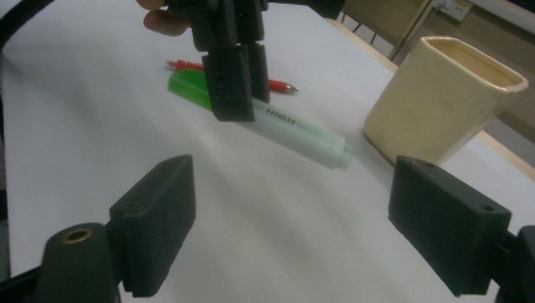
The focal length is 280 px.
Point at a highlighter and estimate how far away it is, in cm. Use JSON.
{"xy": [317, 143], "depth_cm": 15.9}
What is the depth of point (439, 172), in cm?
8.4
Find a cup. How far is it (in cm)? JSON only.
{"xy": [452, 87], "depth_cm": 22.0}
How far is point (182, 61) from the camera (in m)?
0.293
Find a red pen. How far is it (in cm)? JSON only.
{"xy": [279, 86], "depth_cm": 31.7}
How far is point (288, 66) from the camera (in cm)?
37.1
